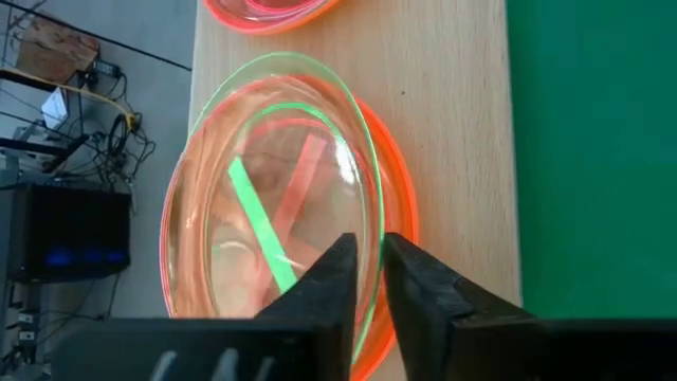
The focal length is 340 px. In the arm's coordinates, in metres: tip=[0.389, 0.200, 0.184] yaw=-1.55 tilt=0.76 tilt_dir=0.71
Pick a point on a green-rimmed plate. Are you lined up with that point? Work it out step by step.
Green-rimmed plate: pixel (274, 212)
Spot straight below the gripper: (480, 261)
Gap right in the image ~ -0.066 m
Gap up in the image ~ 0.022 m
Image right, in the arm's axes = (cos(yaw), sin(yaw)) = (cos(-1.55), sin(-1.55)) = (0.021, -1.000)
Image up, in the arm's axes = (-sin(yaw), cos(yaw)) = (1.000, 0.021)
Move = gap right * image right + gap up * image up = -0.066 * (0.021, -1.000) + 0.022 * (1.000, 0.021) = (0.021, 0.066) m
New position = tip + move = (0.389, 0.200) + (0.021, 0.066) = (0.410, 0.266) m
Distance to move = sqrt(0.021**2 + 0.066**2) = 0.069 m
Lined up (within 0.02 m)? 0.069 >= 0.02, so no
